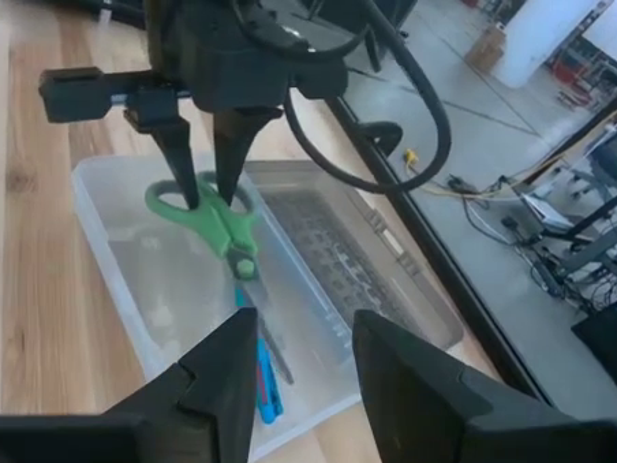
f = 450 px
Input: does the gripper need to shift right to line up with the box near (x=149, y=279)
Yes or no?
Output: no
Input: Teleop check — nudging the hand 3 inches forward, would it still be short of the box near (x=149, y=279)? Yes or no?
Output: yes
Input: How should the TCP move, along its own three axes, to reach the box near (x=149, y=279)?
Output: left 3.5 inches, down 2.6 inches, forward 6.9 inches
